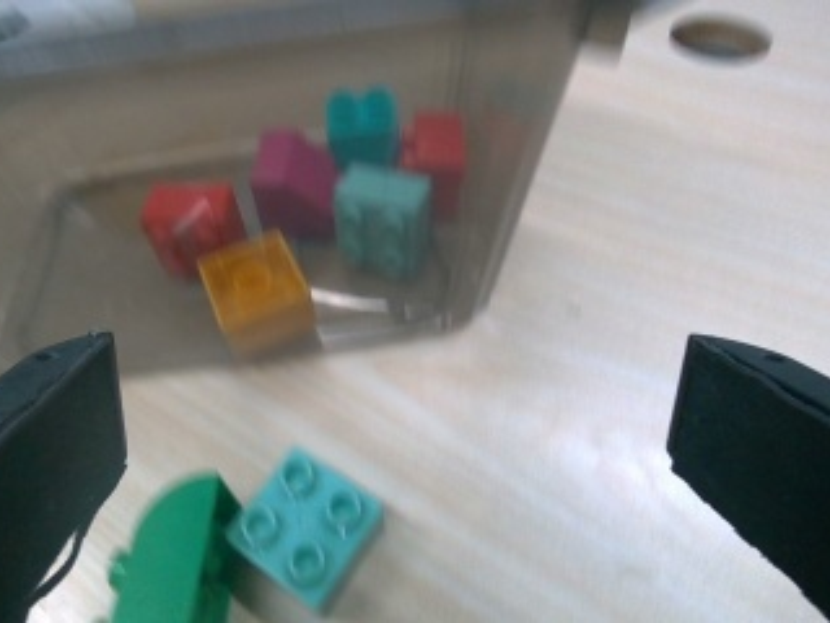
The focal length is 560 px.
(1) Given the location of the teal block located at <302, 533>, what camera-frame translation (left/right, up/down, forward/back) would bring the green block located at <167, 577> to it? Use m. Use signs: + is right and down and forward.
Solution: (+0.031, -0.005, +0.015)
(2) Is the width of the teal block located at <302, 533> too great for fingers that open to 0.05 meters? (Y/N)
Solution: N.
